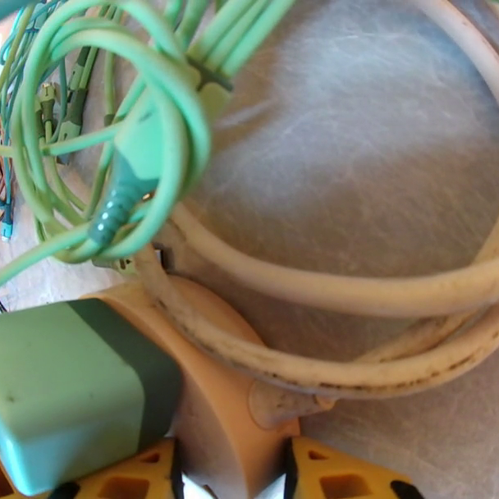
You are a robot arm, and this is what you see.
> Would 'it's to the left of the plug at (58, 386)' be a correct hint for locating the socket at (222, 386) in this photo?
No.
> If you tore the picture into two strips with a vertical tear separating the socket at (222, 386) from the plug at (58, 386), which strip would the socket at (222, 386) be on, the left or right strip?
Right.
